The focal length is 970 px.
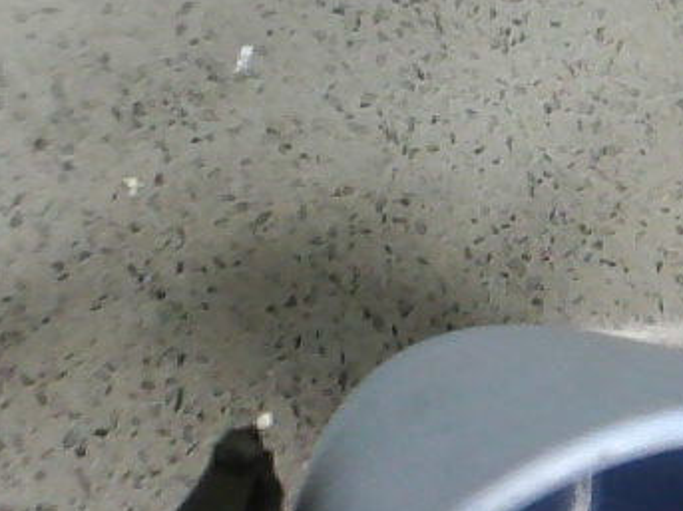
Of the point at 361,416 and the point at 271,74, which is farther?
the point at 271,74

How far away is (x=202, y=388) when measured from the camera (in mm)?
206

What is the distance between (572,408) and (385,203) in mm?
128

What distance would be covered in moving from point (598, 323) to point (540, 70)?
5.8cm

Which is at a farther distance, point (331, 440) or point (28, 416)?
point (28, 416)

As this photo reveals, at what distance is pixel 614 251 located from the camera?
220mm

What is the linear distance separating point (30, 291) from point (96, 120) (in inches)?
1.54

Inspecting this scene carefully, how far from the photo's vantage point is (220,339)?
0.682ft

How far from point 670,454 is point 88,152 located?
0.429ft

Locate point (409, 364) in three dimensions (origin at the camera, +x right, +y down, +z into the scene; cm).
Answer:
(1.1, 1.8, 15.6)

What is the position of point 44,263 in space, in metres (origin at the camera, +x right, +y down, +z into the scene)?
(-0.062, 0.002, 0.205)

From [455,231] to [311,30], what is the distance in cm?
5.5

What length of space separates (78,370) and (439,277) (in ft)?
0.262

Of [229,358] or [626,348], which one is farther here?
[229,358]

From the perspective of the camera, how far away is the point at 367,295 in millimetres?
212

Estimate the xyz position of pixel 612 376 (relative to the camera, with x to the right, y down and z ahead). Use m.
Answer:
(0.028, 0.013, 0.101)

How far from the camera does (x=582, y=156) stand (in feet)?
0.727

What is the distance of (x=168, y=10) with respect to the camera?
0.214 m

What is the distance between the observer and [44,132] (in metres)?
0.208

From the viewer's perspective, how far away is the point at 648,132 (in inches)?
8.82

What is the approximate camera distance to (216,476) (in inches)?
4.20

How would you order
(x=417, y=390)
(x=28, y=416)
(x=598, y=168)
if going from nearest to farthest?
(x=417, y=390) < (x=28, y=416) < (x=598, y=168)

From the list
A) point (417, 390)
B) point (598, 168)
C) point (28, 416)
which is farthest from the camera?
point (598, 168)
